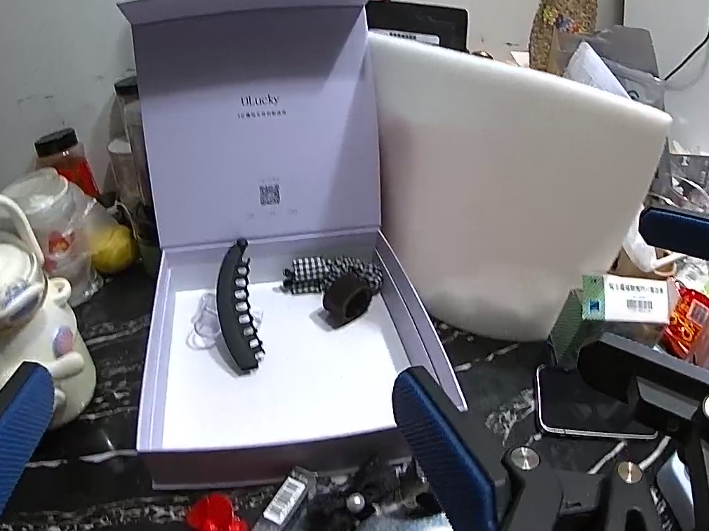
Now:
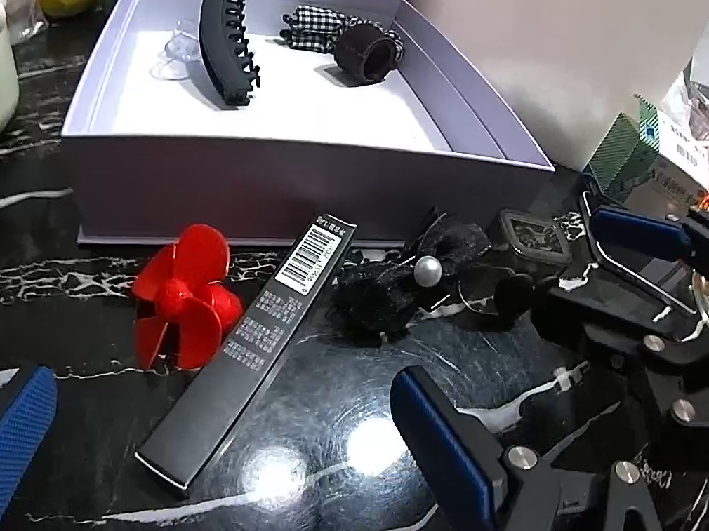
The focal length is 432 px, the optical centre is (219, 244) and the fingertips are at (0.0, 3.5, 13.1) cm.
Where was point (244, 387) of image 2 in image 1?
out of view
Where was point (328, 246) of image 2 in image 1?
[296, 492]
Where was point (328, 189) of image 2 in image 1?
[304, 453]
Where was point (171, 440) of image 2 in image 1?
out of view
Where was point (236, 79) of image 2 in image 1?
[246, 357]
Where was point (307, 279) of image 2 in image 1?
[281, 514]
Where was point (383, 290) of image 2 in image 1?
[329, 515]
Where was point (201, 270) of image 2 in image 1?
[221, 516]
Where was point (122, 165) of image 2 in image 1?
[174, 459]
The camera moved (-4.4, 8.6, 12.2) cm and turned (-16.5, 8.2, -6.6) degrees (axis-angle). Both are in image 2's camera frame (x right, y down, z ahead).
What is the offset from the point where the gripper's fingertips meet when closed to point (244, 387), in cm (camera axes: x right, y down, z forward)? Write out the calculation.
Match in image 1: out of view, so can't triangulate
Depth by eye ≈ 12.5 cm
Right of the camera ≈ 0.8 cm
Down from the camera ≈ 4.3 cm
From the fingertips = (right, down, depth) - fingertips = (0.8, 4.3, 12.5) - (0.0, 3.5, 13.1) = (0.8, 0.8, -0.6) cm
Between the fingers? yes
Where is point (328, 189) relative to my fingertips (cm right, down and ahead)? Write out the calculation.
Match in image 1: (304, 453)
Lens distortion: too large to triangulate
Depth by eye ≈ 16.8 cm
Right of the camera ≈ 4.4 cm
Down from the camera ≈ -2.2 cm
From the fingertips = (right, down, depth) - fingertips = (4.4, -2.2, 16.8) - (0.0, 3.5, 13.1) = (4.4, -5.7, 3.7) cm
Between the fingers? no
